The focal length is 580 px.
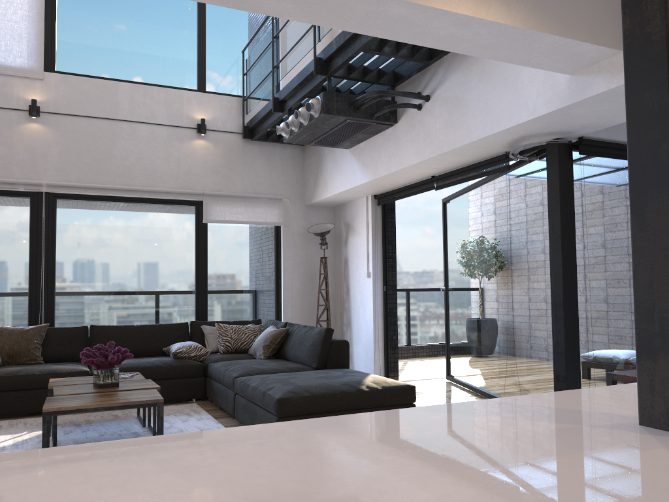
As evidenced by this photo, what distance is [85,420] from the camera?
451 centimetres

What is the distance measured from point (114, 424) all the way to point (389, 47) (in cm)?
355

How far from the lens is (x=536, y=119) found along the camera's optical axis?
367cm

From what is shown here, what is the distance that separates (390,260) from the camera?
6462 mm

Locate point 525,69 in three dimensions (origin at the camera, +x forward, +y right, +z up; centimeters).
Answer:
(370, 122, 122)

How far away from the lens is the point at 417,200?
4472 cm

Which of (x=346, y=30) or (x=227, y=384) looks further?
(x=227, y=384)

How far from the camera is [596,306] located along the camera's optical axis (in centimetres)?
422

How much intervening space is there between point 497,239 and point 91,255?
4164 mm

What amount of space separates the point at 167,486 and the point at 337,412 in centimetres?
296

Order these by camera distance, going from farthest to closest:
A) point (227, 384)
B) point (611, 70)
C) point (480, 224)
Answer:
point (480, 224) > point (227, 384) > point (611, 70)

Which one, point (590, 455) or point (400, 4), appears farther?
point (400, 4)

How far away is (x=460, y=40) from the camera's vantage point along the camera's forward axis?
2889 millimetres

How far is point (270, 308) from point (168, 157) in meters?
2.10

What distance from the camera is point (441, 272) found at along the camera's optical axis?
1739 inches

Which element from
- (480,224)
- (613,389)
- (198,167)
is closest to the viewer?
(613,389)

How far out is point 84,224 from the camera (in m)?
6.16

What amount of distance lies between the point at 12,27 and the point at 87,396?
14.2 feet

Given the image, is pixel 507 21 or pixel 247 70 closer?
pixel 507 21

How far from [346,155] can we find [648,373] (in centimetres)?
514

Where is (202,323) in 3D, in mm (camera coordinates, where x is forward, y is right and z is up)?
(6078, -1388, -664)

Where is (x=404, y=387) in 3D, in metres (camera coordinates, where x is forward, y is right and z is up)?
(3.89, 0.47, -0.86)

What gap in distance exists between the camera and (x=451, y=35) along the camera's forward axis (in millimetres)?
2828
